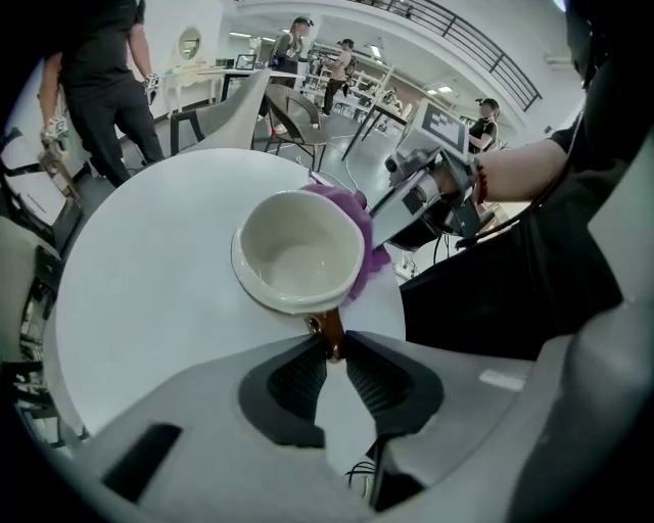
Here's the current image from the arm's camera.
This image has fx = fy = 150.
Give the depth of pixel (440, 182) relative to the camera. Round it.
About 0.14 meters.
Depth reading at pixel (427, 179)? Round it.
About 0.14 meters.
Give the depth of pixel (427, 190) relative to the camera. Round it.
About 0.14 meters.
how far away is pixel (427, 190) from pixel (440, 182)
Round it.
About 0.02 meters.
